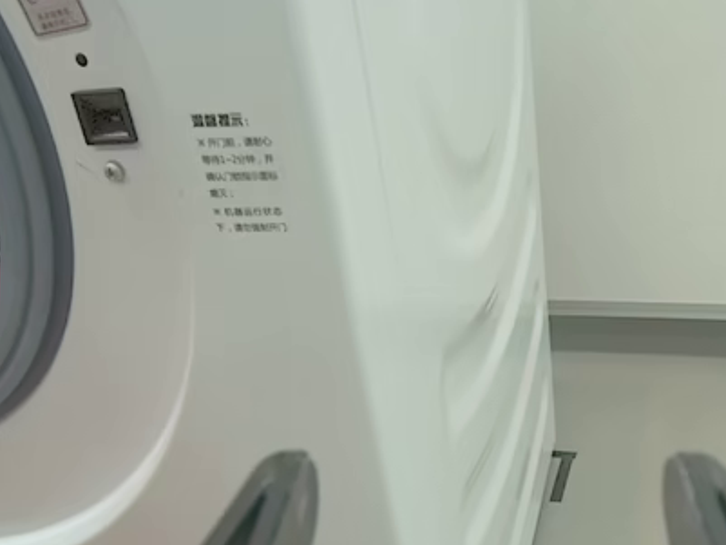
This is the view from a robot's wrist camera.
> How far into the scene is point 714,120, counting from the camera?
0.849 m
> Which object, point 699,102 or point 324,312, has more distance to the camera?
point 699,102
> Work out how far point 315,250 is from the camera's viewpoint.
0.335 m
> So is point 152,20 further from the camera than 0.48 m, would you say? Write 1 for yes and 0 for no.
0
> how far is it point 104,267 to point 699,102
0.647 m
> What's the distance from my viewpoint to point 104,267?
0.389 m
